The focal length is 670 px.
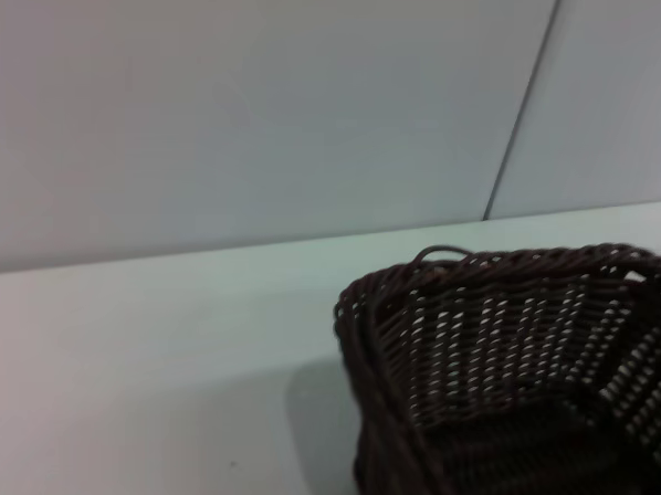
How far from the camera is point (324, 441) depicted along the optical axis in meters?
0.440

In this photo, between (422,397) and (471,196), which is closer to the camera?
(422,397)

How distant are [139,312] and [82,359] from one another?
6.0 cm

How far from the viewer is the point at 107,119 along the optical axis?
490 mm

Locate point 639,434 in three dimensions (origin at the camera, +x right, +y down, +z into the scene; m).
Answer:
(0.206, 0.125, 0.454)

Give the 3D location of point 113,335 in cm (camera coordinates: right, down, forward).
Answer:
(-16.0, 6.5, 49.9)

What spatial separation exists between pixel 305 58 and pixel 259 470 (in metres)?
0.293

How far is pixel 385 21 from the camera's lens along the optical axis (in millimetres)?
502

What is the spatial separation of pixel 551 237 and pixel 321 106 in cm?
26.9

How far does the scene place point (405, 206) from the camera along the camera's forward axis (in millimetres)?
626

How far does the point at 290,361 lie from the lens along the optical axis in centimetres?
49.3

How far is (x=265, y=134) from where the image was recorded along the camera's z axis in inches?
21.04

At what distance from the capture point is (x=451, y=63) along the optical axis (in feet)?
1.777

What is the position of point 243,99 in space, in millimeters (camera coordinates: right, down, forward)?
(-65, -111, 510)

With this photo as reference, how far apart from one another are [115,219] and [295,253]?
0.155 m

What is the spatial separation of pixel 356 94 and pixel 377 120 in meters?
0.033

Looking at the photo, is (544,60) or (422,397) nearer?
(422,397)

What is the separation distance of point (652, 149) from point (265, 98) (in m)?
0.396

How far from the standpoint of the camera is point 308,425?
0.449 meters

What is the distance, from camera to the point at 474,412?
1.523ft
